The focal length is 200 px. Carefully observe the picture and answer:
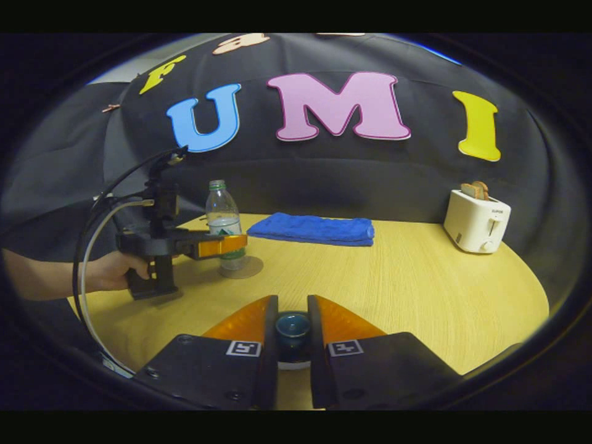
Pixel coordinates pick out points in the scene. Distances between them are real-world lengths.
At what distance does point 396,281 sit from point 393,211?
36.0 centimetres

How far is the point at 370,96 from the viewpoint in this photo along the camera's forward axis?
451 mm

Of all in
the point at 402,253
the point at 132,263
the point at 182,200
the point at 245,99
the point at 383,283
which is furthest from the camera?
the point at 182,200

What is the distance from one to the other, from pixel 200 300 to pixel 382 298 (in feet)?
1.106

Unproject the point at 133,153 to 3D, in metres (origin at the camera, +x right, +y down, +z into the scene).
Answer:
(-0.783, -0.387, 0.655)

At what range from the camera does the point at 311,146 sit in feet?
1.896

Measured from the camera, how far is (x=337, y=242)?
0.526m

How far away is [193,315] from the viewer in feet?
0.907

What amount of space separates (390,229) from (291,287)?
0.407 metres

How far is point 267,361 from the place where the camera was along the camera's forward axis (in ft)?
0.200

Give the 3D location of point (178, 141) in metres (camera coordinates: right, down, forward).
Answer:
(-0.468, -0.371, 0.629)

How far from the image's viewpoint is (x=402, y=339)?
0.065m

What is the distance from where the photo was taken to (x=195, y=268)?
1.419 feet

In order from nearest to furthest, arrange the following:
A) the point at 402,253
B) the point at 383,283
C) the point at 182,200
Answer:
the point at 383,283 → the point at 402,253 → the point at 182,200

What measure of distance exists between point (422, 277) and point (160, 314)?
0.532 meters

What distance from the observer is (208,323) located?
0.262 m

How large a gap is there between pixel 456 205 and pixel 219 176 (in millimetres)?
833

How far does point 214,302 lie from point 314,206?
0.491 meters

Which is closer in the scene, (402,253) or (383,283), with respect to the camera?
(383,283)

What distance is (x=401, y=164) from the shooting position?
53.4cm

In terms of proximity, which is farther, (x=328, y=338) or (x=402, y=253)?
(x=402, y=253)

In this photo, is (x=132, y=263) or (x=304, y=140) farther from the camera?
(x=304, y=140)

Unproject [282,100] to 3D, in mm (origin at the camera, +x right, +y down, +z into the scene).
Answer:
(-40, -440, 520)
